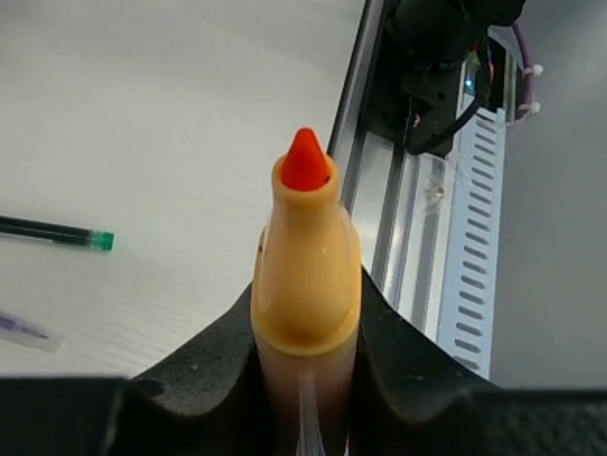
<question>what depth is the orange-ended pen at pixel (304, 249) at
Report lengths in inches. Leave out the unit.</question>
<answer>2.9</answer>
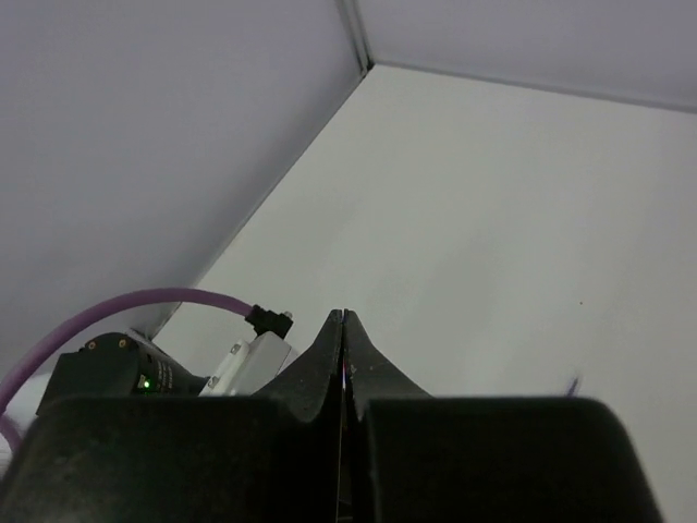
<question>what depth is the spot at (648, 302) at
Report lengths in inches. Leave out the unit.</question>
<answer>19.8</answer>
